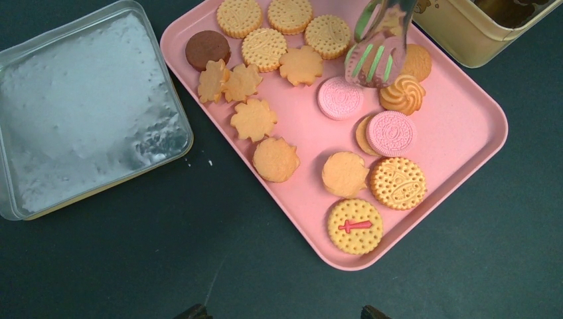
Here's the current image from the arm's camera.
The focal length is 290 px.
> Work out how far the swirl cookie seen at x=401, y=93 is from the camera's viewpoint.
A) 268 millimetres
B) 162 millimetres
A
> I'm wondering whether the swirl cookie seen at x=401, y=93 is less wide than 30 millimetres.
A) Yes
B) No
B
> In the actual world, the pink tray seen at x=458, y=133 is how far from the pink cookie seen at x=338, y=98?
A) 118 millimetres
B) 12 millimetres
C) 55 millimetres
D) 26 millimetres
A
